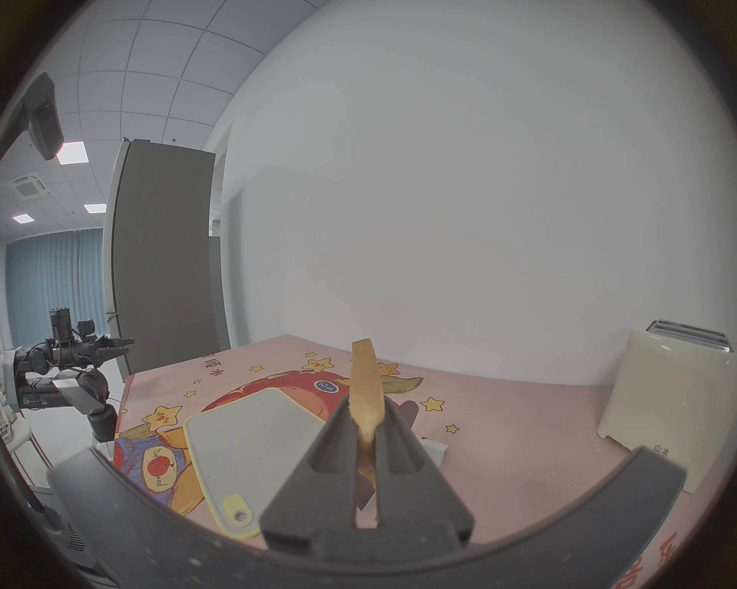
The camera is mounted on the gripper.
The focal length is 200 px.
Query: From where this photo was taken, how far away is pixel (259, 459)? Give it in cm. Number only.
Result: 19.1
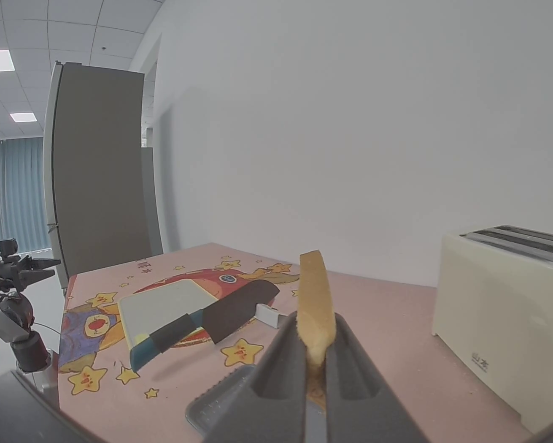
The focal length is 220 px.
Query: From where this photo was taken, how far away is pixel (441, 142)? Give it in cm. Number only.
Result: 32.4
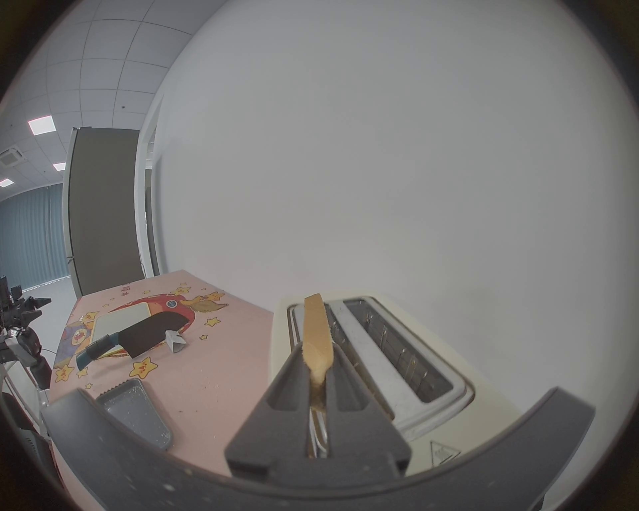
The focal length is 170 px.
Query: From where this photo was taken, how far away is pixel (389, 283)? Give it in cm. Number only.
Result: 28.0
